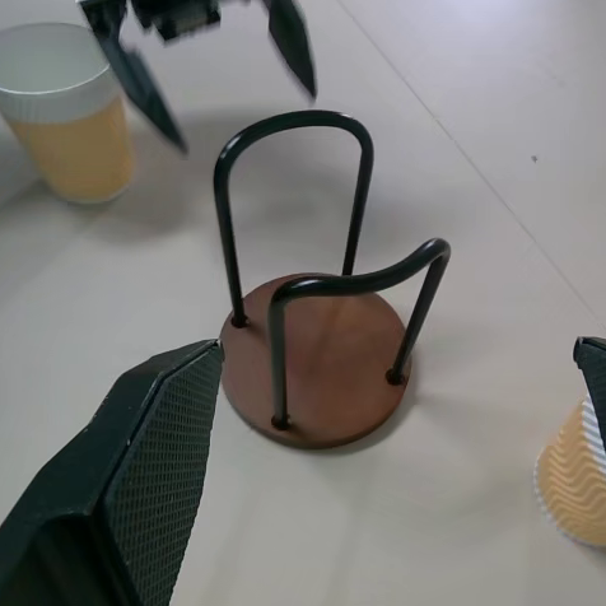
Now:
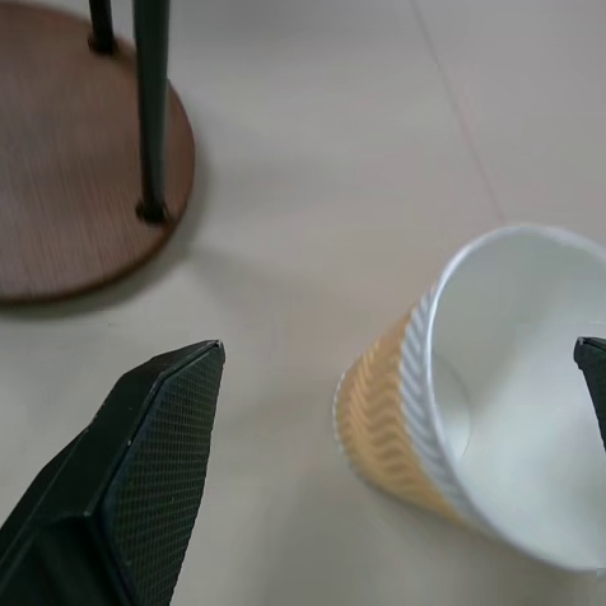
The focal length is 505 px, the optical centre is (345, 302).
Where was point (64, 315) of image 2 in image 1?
[356, 450]
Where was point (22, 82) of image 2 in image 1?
[305, 316]
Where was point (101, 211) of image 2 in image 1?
[365, 383]
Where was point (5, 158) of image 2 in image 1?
[308, 362]
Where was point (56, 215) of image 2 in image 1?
[342, 390]
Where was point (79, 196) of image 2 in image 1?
[351, 376]
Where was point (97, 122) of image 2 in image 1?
[349, 331]
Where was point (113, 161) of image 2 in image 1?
[363, 351]
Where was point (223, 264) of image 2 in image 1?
[439, 404]
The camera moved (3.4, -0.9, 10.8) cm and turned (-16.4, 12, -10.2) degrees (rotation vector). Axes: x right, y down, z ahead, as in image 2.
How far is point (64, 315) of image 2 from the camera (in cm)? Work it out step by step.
In image 1: (356, 450)
Lens distortion: small
Without the rotation = (356, 450) rotated by (16.4, -12, 10.2) degrees = (237, 293)
Parallax in x = 237 - 64 = 173 px
Pixels from centre = 237 - 345 = -108 px
Depth = (focal length * move right - pixels from centre * move ahead) / parallax = (505 * 3.4 - (-108) * 10.8) / 173 = (1717 - (-1166.4)) / 173 = 2883.4 / 173 = 16.7 cm
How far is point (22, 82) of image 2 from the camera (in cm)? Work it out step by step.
In image 1: (305, 316)
Lens distortion: small
Without the rotation = (305, 316) rotated by (16.4, -12, 10.2) degrees = (203, 148)
Parallax in x = 203 - 22 = 181 px
Pixels from centre = 203 - 345 = -142 px
Depth = (focal length * move right - pixels from centre * move ahead) / parallax = (505 * 3.4 - (-142) * 10.8) / 181 = (1717 - (-1533.6)) / 181 = 3250.6 / 181 = 18.0 cm
